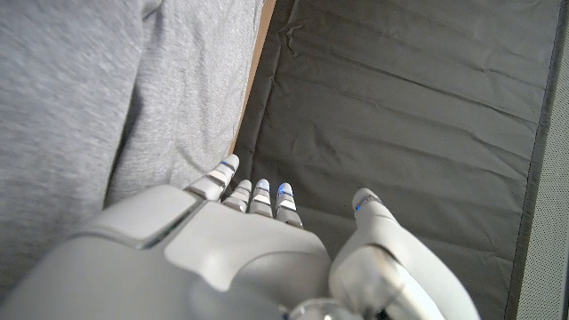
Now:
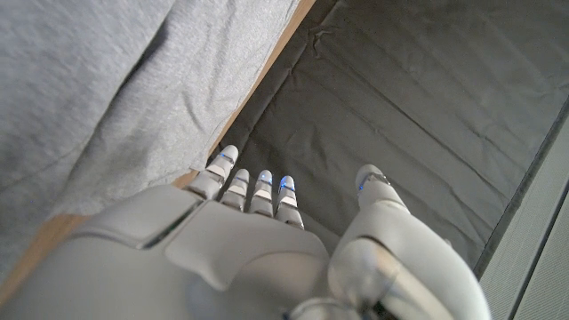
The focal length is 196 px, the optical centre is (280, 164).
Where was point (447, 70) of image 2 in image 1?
[428, 18]
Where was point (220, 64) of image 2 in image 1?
[205, 103]
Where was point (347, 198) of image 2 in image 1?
[369, 183]
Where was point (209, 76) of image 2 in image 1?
[198, 119]
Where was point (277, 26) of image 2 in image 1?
[248, 41]
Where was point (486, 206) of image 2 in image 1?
[515, 139]
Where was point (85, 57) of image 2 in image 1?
[55, 169]
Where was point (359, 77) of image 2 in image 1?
[343, 59]
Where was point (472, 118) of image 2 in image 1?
[470, 56]
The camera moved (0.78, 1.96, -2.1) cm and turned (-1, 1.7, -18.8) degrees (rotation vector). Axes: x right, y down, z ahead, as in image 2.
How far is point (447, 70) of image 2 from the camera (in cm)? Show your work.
Same point in image 1: (428, 18)
Lens distortion: small, but non-square pixels can throw off triangulation
Depth: about 57.7 cm
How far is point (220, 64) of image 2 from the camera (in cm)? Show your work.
Same point in image 1: (205, 103)
Lens distortion: small, but non-square pixels can throw off triangulation
Depth: about 23.6 cm
